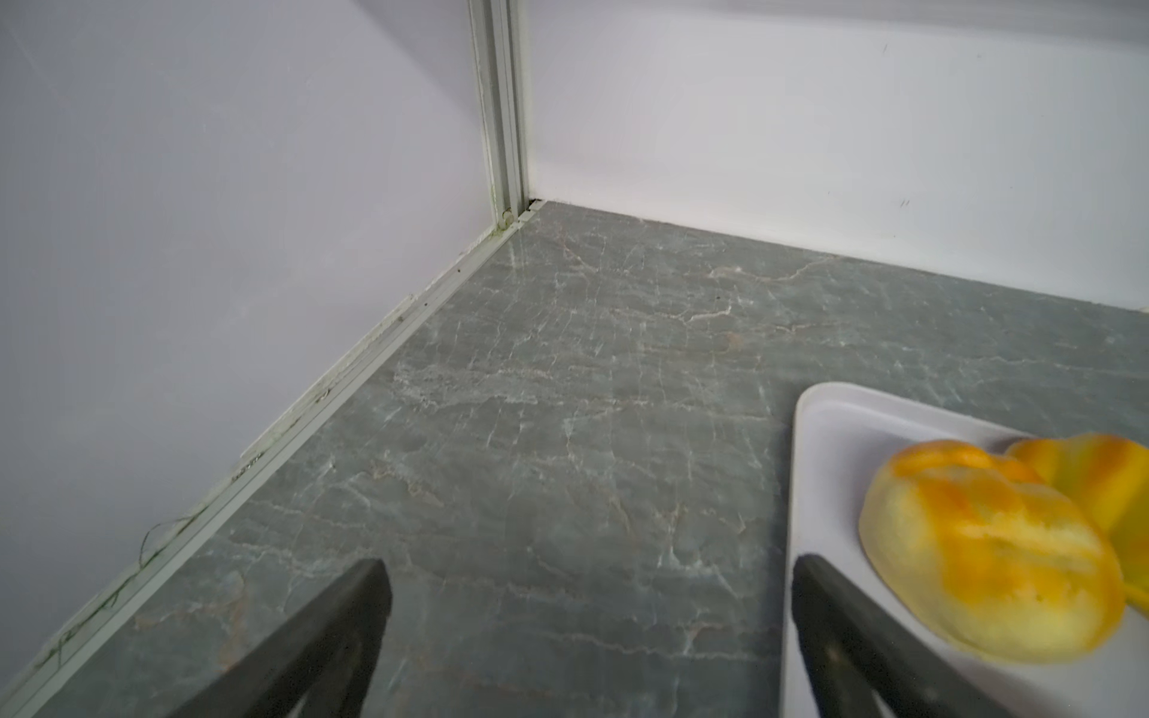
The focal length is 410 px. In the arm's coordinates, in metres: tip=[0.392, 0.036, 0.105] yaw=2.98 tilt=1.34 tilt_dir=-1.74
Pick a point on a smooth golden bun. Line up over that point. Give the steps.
Smooth golden bun: pixel (987, 551)
Going straight down, the gripper lands at: (572, 696)
Error right in the picture: about 0.150 m
Error up in the picture: about 0.027 m
Picture right, in the arm's axes = (cos(yaw), sin(yaw)) = (cos(2.98), sin(2.98)) = (-0.987, 0.161)
Picture up, in the arm's axes = (-sin(yaw), cos(yaw)) = (-0.161, -0.987)
Move = error right * picture right + error up * picture up = 0.150 * (-0.987, 0.161) + 0.027 * (-0.161, -0.987) = (-0.152, -0.002) m
Target = tip + move = (0.392, 0.036) + (-0.152, -0.002) = (0.240, 0.034) m
Length of the move = sqrt((-0.152)^2 + (-0.002)^2) = 0.152 m
Lined up before moving (within 0.02 m)? 0.152 >= 0.02, so no
